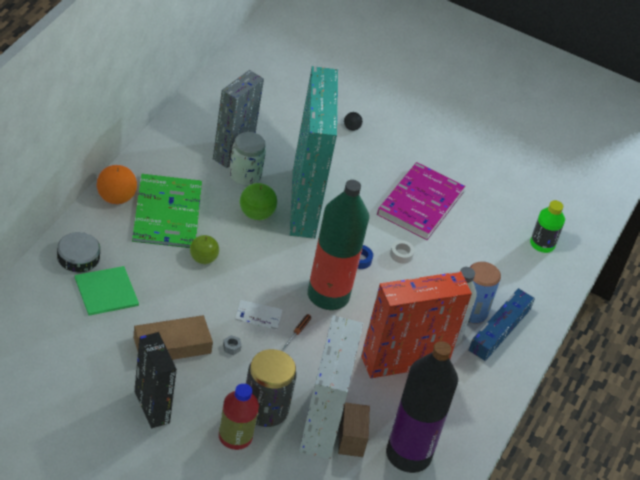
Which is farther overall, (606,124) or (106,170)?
(606,124)

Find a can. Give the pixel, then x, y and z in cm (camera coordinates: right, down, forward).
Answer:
[484, 290], at (32.4, 10.0, 303.4)

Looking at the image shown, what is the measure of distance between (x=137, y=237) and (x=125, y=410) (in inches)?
16.84

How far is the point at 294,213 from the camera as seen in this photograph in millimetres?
3156

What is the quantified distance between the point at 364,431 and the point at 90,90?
2.809ft

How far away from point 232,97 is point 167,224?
0.29m

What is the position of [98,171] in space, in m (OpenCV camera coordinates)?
(-0.465, -0.144, 3.231)

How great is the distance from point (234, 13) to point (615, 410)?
55.45 inches

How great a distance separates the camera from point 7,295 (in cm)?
298.7

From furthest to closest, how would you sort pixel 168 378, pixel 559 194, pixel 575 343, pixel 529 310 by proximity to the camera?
pixel 575 343 > pixel 559 194 > pixel 529 310 > pixel 168 378

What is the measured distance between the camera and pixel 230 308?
3.05m

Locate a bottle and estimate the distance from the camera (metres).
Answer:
(338, 249), 2.952 metres

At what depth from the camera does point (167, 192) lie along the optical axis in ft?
10.58

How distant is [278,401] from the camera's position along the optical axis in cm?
280.2

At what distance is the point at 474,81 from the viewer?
3637 mm

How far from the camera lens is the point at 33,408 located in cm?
281.4

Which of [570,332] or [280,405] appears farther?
[570,332]

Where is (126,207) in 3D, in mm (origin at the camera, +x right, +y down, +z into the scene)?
(-401, -67, 3193)

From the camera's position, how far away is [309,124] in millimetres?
3009
